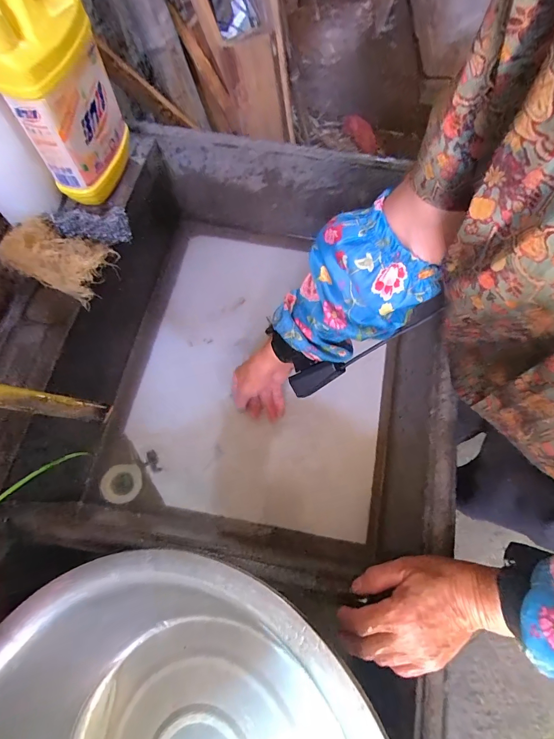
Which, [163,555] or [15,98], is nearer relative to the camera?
[163,555]

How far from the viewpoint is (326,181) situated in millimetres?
603

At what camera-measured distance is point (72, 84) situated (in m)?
0.429

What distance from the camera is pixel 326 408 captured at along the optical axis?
567mm

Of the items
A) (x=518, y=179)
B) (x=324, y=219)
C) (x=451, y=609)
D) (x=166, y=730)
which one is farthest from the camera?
(x=324, y=219)

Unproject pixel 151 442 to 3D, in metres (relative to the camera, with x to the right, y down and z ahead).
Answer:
(-0.193, 0.117, 0.565)

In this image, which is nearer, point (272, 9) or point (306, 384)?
point (306, 384)

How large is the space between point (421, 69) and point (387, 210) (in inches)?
78.93

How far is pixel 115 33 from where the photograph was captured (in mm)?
832

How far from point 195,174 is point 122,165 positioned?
137 millimetres

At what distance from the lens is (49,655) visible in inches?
12.85

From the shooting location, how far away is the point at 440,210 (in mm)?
263

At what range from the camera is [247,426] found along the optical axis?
56.9 cm

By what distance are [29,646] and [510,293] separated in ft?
1.543

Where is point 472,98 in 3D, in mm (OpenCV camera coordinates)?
(109, -148, 208)

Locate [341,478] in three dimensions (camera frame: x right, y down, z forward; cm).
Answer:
(10.0, 16.8, 53.4)

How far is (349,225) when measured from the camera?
13.42 inches

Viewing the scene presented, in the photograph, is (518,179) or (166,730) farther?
(166,730)

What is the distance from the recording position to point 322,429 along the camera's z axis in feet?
1.841

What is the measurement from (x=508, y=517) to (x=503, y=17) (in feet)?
1.759

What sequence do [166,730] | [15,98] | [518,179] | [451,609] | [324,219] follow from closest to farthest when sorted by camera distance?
[518,179]
[451,609]
[166,730]
[15,98]
[324,219]

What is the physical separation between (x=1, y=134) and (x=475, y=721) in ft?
4.912

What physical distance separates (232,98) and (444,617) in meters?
1.060
